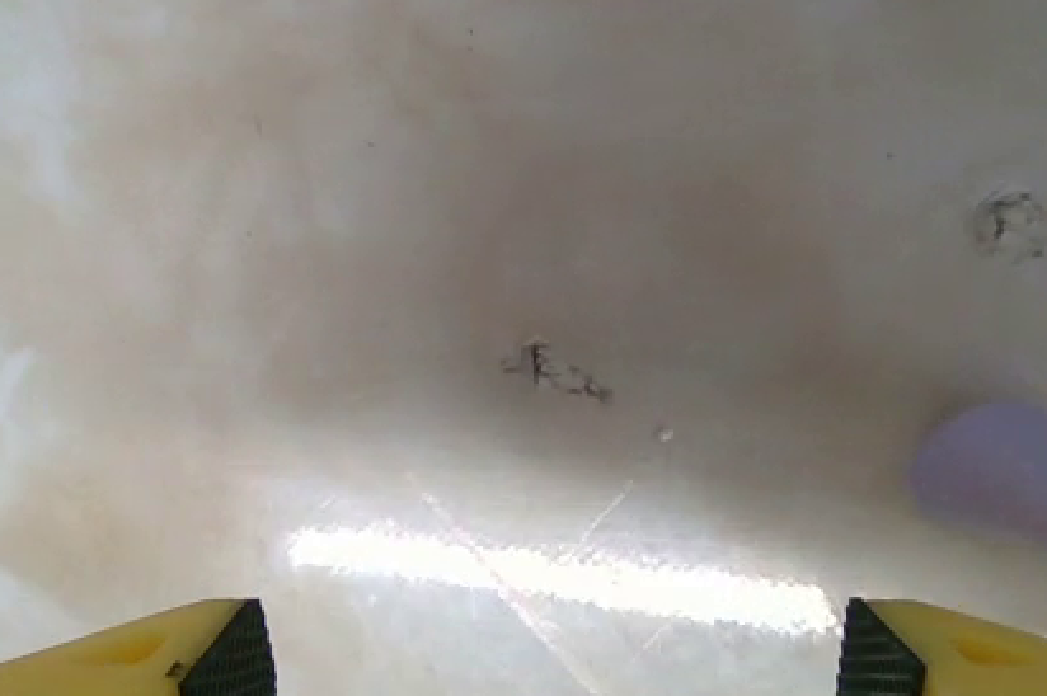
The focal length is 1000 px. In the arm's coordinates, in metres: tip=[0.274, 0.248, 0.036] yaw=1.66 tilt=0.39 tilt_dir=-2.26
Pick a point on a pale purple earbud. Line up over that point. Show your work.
Pale purple earbud: at (999, 466)
Where the gripper would land: (621, 529)
Gap right in the picture ~ 0.041 m
Gap up in the picture ~ 0.011 m
Picture right, in the arm's axes = (cos(yaw), sin(yaw)) = (cos(1.66), sin(1.66)) = (-0.089, 0.996)
Picture up, in the arm's axes = (-sin(yaw), cos(yaw)) = (-0.996, -0.089)
Move = gap right * picture right + gap up * picture up = 0.041 * (-0.089, 0.996) + 0.011 * (-0.996, -0.089) = (-0.015, 0.040) m
New position = tip + move = (0.274, 0.248) + (-0.015, 0.040) = (0.259, 0.288) m
Distance to move = sqrt((-0.015)**2 + 0.040**2) = 0.043 m
Lined up to begin with (within 0.02 m)? 0.043 >= 0.02, so no
